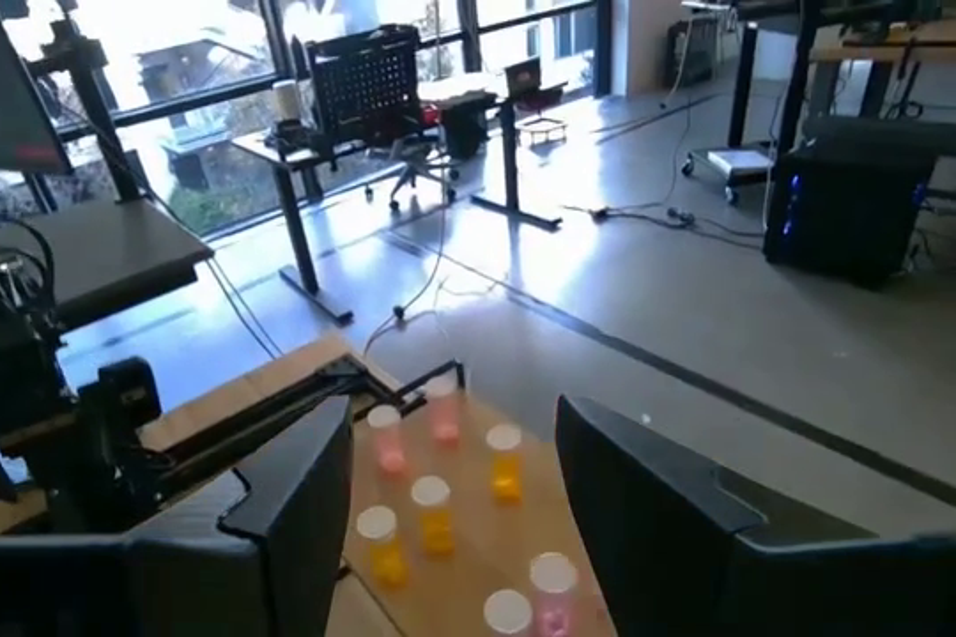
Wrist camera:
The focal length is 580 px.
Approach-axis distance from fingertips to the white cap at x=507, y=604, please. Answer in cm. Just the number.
15.0
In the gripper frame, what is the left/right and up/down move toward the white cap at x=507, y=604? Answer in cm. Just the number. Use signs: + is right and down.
[+4.4, +20.9]
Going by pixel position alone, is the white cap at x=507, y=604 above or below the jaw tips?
below
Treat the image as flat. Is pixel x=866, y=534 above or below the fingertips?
below
